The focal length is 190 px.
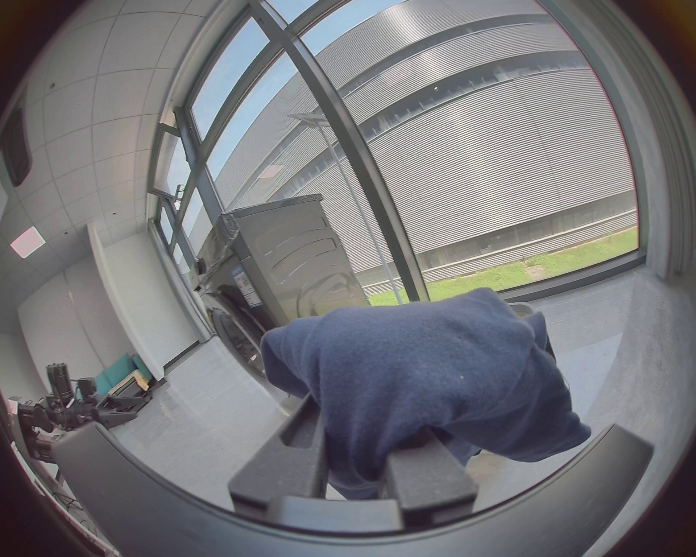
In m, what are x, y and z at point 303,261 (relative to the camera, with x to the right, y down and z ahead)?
(-0.132, -0.048, 0.550)

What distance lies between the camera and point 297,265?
53.0 centimetres

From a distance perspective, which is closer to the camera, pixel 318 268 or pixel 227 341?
pixel 318 268

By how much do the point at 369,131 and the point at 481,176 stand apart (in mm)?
590

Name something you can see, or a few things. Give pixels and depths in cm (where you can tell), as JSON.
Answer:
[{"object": "grey washing machine", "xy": [283, 253], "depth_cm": 49.9}, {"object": "blue garment", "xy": [421, 369]}]

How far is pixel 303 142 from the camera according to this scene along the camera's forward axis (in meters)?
0.972

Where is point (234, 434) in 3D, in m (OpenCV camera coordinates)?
(-0.641, 0.885, 0.765)

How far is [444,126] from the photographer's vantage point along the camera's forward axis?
666 mm

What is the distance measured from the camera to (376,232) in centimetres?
101.2

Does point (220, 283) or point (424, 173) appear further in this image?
point (424, 173)

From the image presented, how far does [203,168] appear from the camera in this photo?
4.846ft

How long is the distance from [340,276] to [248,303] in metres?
0.322

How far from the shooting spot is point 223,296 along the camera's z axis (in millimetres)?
515

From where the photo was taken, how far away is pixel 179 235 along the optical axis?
2375mm

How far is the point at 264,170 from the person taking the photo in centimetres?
119.7

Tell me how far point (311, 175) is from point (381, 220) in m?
0.548

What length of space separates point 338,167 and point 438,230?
632 mm

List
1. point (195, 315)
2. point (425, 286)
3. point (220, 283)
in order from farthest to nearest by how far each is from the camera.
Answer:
1. point (195, 315)
2. point (425, 286)
3. point (220, 283)
